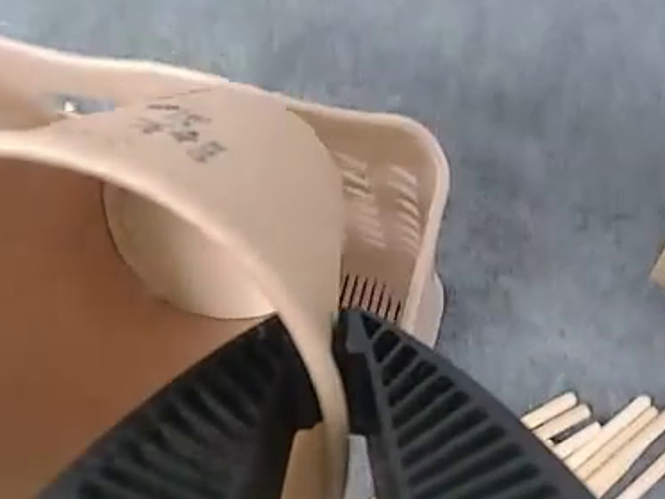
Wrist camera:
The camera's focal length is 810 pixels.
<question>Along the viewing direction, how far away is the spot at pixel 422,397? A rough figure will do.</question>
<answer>4 in</answer>
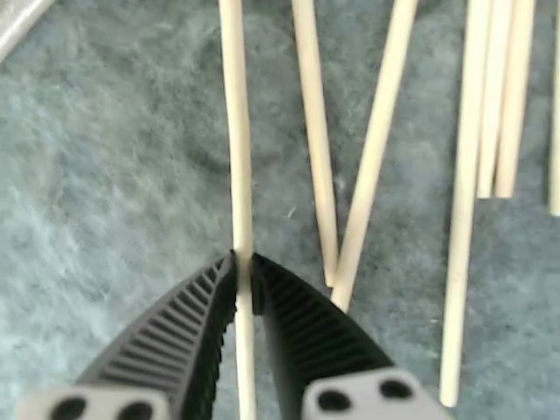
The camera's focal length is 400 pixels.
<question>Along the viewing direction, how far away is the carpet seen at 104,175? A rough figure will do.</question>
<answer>6 in</answer>
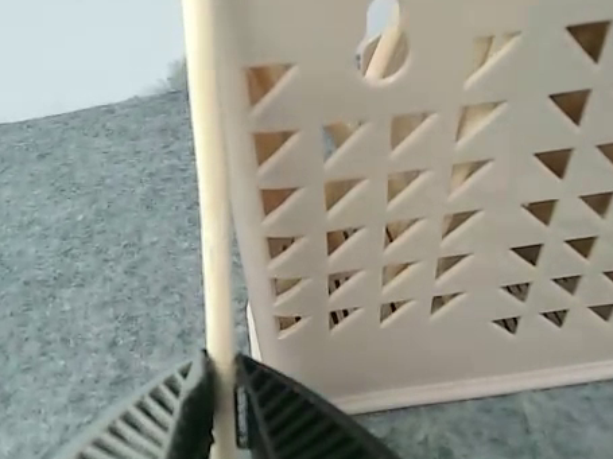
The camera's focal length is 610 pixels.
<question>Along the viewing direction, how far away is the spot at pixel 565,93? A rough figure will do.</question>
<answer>6 in</answer>
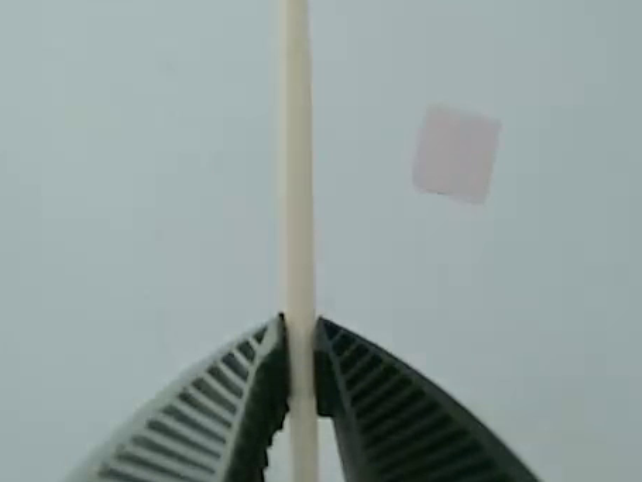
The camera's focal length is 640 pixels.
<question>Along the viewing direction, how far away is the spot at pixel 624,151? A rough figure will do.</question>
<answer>15 in</answer>
